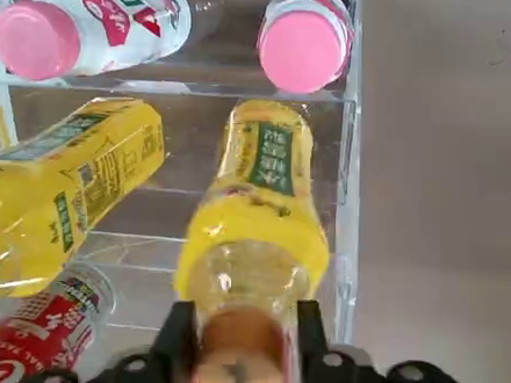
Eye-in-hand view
TCP delta to the end pear bottle @ <256, 218> (m; use signs: + is right and up and forward): [+0.001, +0.030, +0.024]
